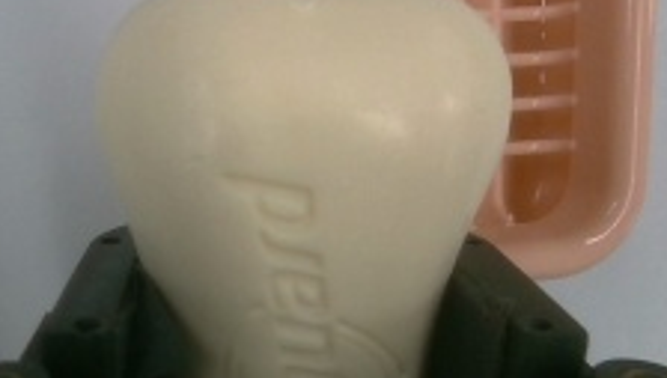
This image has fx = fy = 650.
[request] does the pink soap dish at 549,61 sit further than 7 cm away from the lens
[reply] yep
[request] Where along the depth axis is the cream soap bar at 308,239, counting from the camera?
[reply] 7.3 cm
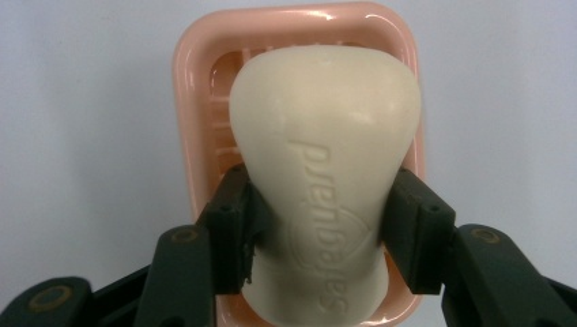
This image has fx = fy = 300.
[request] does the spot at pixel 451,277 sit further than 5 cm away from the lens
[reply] yep
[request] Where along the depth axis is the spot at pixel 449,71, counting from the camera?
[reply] 13.8 cm
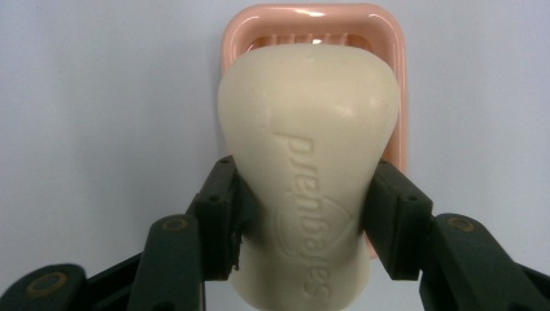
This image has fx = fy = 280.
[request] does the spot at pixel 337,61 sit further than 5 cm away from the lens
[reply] yep
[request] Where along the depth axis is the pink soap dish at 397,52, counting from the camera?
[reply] 13.7 cm
